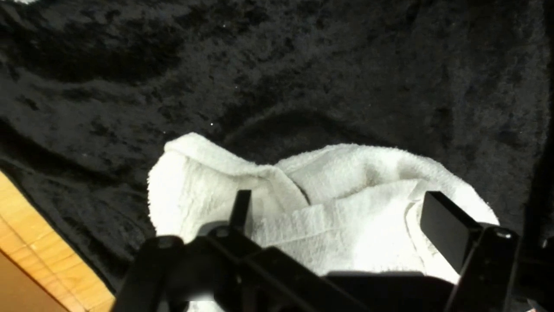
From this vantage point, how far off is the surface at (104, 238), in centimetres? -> 21.5 centimetres
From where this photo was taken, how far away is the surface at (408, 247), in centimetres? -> 16.2 centimetres
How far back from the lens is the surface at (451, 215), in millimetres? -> 133 millimetres
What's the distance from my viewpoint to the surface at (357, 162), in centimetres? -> 17.3 centimetres
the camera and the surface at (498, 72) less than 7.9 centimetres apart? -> no
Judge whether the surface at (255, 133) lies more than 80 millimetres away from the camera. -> yes
